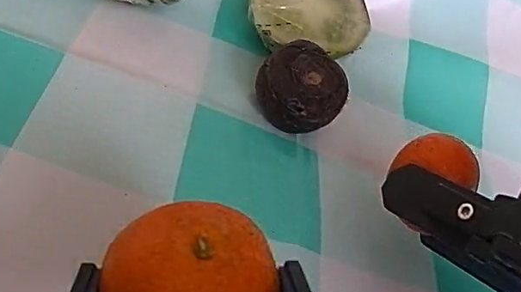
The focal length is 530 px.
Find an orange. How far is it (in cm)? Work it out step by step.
Position in the image: (187, 279)
Edges: (99, 290), (279, 290)
Span in the image = 279 − 99 = 180 px
Actual span ≈ 3.7 cm
Distance = focal length × actual span / span in the image = 530 × 3.7 / 180 = 10.9 cm
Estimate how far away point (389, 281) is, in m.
0.188
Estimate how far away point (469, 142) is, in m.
0.279
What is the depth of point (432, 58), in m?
0.292
